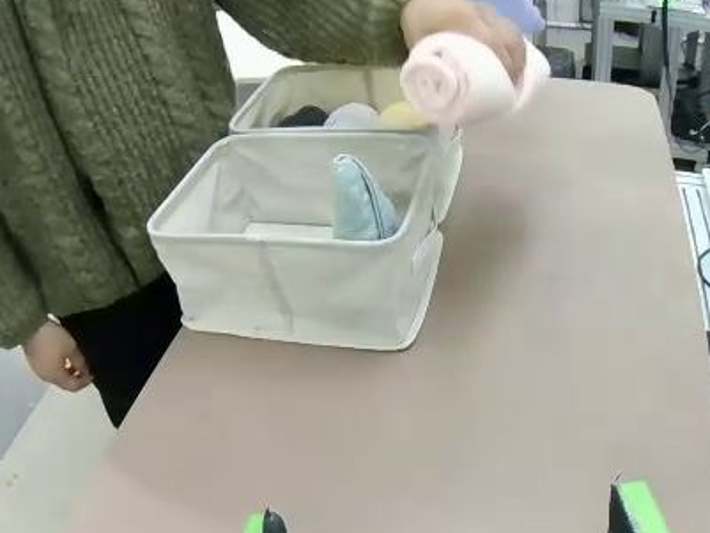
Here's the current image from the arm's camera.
Let me know whether the spot at pixel column 328, row 303 is farther from the camera than 120 cm.
=> no
Please tell me the depth of the spot at pixel column 378, row 422 as seen from the camera.
=> 60.0 cm
Say the depth of the spot at pixel column 4, row 454.
=> 176.7 cm
Given the spot at pixel column 680, row 115 and the spot at pixel column 30, row 463, return the one farther from the camera.
=> the spot at pixel column 680, row 115
For my depth test, please say which of the spot at pixel column 301, row 170 and the spot at pixel column 546, row 523 is the farther object.
=> the spot at pixel column 301, row 170
Checking: how far is the spot at pixel column 546, row 523 from the spot at pixel column 328, row 303?
=> 30.2 cm
How far do you reckon the spot at pixel column 301, row 170 is from the spot at pixel column 30, row 463?
=> 144.5 cm
